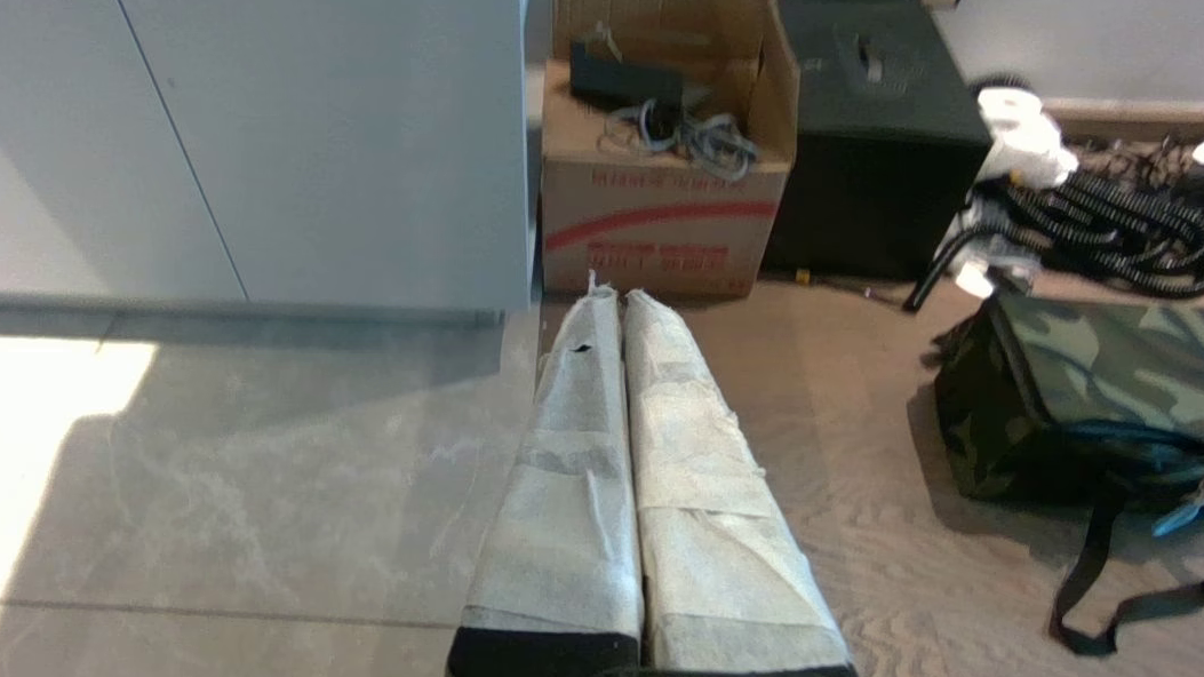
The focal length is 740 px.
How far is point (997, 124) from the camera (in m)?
1.177
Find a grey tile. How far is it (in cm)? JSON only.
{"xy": [286, 487], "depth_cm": 87.2}
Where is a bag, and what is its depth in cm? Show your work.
Location: (1109, 401)
Opposite edges: (1106, 304), (1106, 653)
Span in the image = 653 - 304 = 349 px
Actual span ≈ 37.8 cm
Distance from the camera = focal length · actual span / span in the image = 740 · 37.8 / 349 = 80.1 cm
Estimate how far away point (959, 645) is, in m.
0.762
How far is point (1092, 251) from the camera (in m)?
1.095
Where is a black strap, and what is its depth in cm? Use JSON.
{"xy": [1185, 598], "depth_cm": 79.4}
